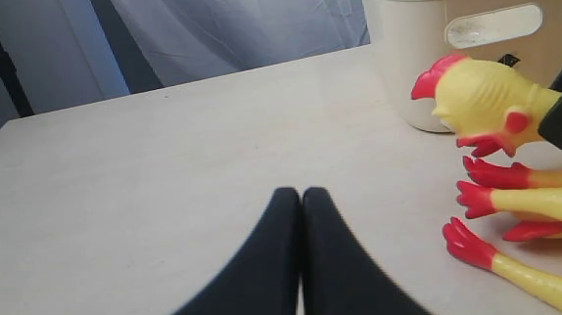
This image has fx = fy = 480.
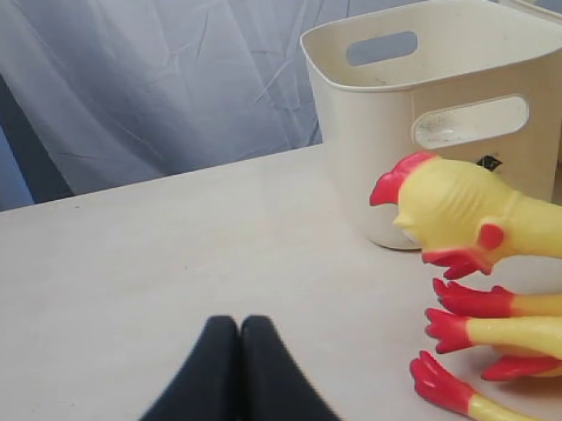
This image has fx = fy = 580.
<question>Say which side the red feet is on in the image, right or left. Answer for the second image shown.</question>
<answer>right</answer>
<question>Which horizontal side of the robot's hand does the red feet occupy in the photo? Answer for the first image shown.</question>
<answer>right</answer>
